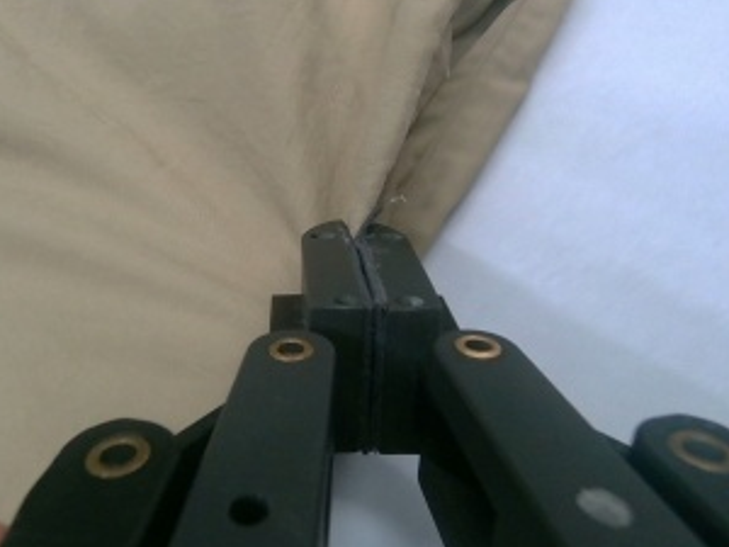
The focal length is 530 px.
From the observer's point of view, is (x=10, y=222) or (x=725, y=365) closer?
(x=725, y=365)

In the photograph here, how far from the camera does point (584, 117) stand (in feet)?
0.428

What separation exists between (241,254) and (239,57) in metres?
0.059

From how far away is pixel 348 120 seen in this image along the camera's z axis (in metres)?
0.129

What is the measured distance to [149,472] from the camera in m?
0.054

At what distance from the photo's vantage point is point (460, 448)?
7.0cm

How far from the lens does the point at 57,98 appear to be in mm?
150

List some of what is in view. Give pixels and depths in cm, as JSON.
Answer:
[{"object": "tan cloth", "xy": [42, 207], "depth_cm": 13.8}]

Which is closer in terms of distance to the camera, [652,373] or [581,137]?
[652,373]

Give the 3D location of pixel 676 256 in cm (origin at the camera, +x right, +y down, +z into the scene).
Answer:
(6.3, -0.3, 11.3)

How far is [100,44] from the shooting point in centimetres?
15.2

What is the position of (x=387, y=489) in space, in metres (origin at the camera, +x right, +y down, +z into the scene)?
(0.004, 0.040, 0.099)

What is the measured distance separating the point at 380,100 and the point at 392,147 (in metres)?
0.013

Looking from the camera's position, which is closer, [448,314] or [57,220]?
[448,314]

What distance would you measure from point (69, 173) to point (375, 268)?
9.9 cm

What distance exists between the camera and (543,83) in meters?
0.136

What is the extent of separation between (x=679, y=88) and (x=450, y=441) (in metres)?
0.107

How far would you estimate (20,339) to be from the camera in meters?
0.126
